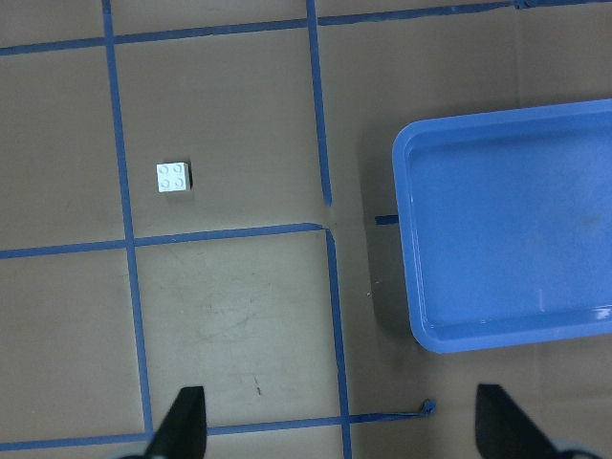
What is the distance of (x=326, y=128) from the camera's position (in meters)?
0.537

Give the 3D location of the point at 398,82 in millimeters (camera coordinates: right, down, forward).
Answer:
(106, -176, 534)

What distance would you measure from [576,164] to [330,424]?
17.04 inches

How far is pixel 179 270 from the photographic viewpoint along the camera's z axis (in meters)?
0.545

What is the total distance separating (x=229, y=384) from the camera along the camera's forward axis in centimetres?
55.0

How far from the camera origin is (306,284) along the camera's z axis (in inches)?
21.41

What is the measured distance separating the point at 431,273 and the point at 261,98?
11.63 inches

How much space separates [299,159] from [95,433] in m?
0.429

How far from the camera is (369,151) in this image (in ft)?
1.762

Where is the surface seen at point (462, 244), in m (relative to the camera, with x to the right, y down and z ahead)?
(0.183, 0.019, 0.531)

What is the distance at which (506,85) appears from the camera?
53.1 cm

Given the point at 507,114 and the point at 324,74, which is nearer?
the point at 507,114

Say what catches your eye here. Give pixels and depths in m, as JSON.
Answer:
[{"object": "tray", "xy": [516, 229], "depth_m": 0.530}]

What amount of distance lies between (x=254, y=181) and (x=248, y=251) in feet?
0.286

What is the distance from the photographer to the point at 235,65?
0.536 m

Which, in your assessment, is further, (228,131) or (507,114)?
(228,131)

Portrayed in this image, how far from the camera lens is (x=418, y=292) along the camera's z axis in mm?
506
